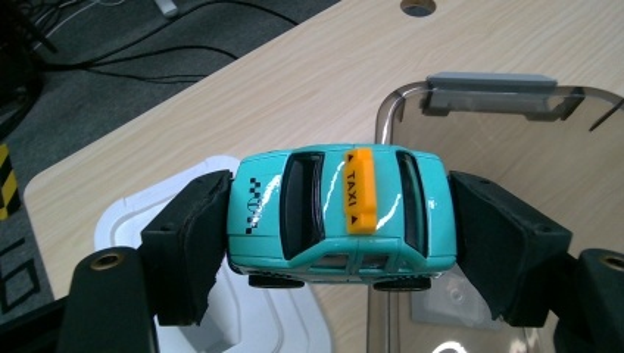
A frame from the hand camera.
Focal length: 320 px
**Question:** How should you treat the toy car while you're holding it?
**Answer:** Keep a steady, gentle grip on its front and rear ends so it doesn't slip or get scratched.

**Question:** How far does the teal toy taxi near column 342, row 211 lie from the point of view of this shot, in millimeters? Answer in JSON.
**Answer:** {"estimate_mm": 81}

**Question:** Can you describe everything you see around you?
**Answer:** I'm holding a teal toy taxi with an orange roof sign between two black gripper fingers, above a light wood tabletop. Below it are a white plastic tray or lid on the left and a clear, smoky plastic container with a grey latch on the right. Past the table edge there's a dark grey floor with black cables and a bit of yellow and black striping.

**Question:** Between the spot at pixel column 542, row 56 and the spot at pixel column 169, row 21, what's closest to the camera? Answer in JSON.
**Answer:** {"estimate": "spot at pixel column 542, row 56"}

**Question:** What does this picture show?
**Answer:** It shows a toy car held sideways between two black gripper fingers over a wooden table with plastic containers on it.

